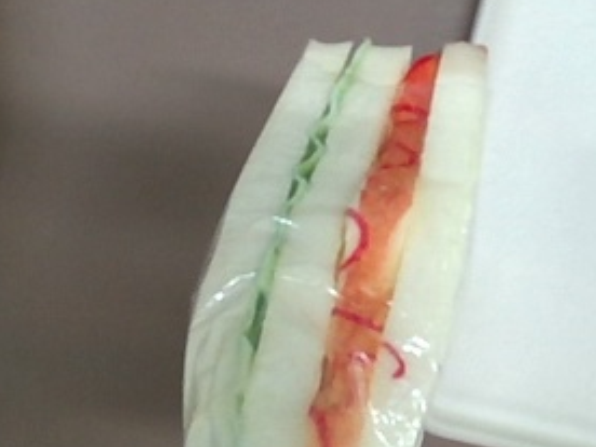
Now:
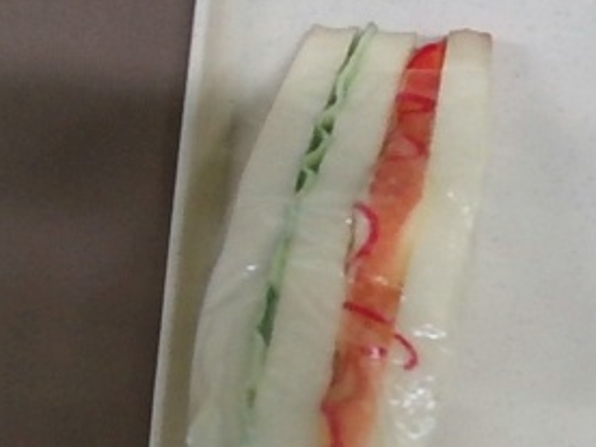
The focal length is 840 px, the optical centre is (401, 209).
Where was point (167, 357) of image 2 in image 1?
hidden
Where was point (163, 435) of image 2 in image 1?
hidden
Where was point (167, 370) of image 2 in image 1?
hidden
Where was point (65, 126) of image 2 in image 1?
hidden
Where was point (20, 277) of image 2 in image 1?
hidden
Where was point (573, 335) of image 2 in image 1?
out of view
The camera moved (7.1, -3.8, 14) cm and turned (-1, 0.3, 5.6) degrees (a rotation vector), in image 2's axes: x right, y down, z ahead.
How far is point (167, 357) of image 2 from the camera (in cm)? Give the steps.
Same point in image 1: hidden, so can't triangulate
Depth: about 23.2 cm
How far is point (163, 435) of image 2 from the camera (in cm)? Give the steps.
Same point in image 1: hidden, so can't triangulate
Depth: about 23.6 cm
